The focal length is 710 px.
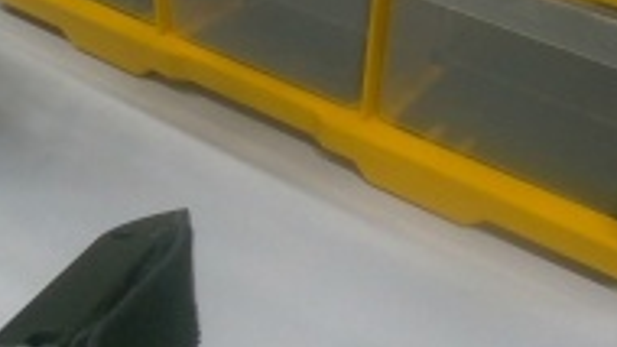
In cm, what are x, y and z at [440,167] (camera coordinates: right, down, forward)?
(5.5, -0.3, 29.0)

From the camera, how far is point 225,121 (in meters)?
0.351

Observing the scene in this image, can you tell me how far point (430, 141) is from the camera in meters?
0.301

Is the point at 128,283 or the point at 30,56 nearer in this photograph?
the point at 128,283

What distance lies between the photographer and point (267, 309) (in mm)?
259

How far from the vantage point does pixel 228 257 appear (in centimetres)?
28.0

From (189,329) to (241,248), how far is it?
0.194 metres

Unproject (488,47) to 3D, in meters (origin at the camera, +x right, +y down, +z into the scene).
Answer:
(0.068, -0.047, 0.263)

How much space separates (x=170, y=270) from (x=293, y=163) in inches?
9.55

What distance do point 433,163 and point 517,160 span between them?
0.113ft

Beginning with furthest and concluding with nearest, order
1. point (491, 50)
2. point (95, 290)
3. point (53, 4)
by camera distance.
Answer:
point (53, 4), point (491, 50), point (95, 290)

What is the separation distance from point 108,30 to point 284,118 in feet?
0.356

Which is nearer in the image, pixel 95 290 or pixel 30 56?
pixel 95 290

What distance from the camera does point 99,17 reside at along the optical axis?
1.250 feet

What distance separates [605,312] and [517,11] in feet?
0.390

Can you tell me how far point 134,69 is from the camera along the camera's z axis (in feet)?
1.241

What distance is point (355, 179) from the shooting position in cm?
31.8

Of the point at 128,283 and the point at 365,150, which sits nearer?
the point at 128,283

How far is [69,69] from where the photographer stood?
15.11 inches

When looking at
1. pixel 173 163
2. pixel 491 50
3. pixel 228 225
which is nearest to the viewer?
pixel 491 50

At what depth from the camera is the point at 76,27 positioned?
38.9cm

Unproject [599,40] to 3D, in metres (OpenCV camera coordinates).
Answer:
(0.095, -0.043, 0.225)

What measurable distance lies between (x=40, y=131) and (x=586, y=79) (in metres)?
0.242
